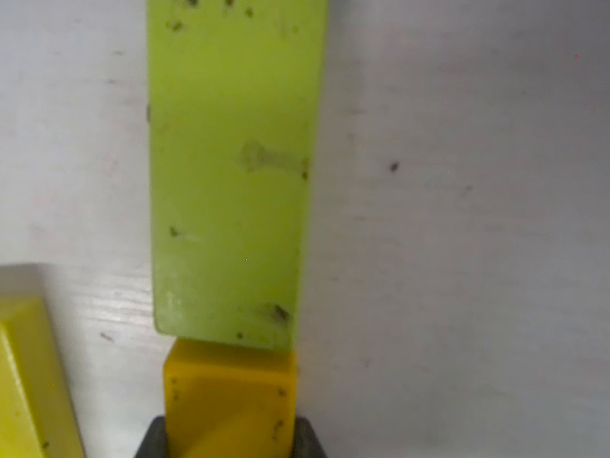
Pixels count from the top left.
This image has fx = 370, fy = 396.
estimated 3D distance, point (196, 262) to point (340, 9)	5.2 cm
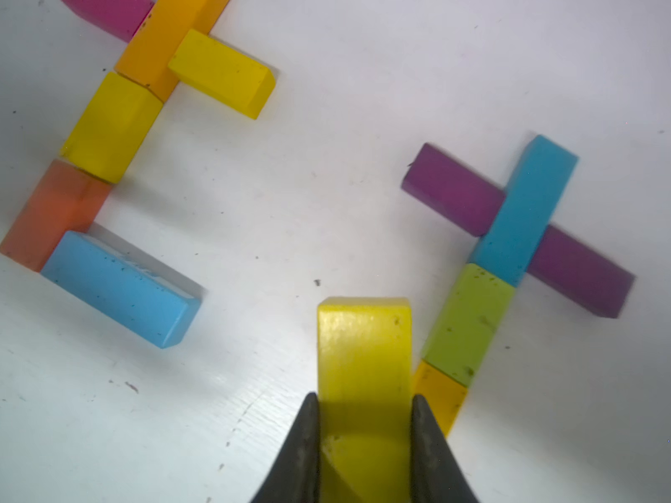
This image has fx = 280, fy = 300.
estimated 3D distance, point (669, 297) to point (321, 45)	28.5 cm
